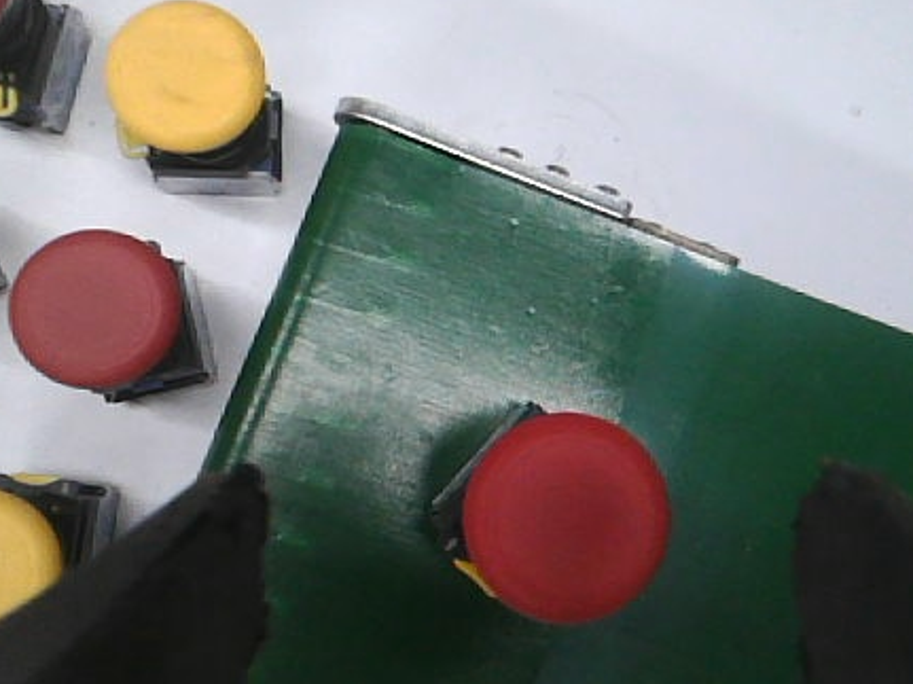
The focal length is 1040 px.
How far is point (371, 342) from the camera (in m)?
0.260
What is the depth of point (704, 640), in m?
0.264
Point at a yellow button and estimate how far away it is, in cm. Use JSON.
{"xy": [187, 73], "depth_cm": 25.5}
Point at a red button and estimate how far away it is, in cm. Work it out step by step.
Location: (566, 517)
Opposite edges: (485, 445), (644, 588)
Span in the image = sqrt((644 - 485)**2 + (588 - 445)**2) = 214 px
Real span ~ 3.9 cm
Depth = focal length * real span / span in the image = 1040 * 3.9 / 214 = 19.0 cm
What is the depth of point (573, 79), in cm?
34.8
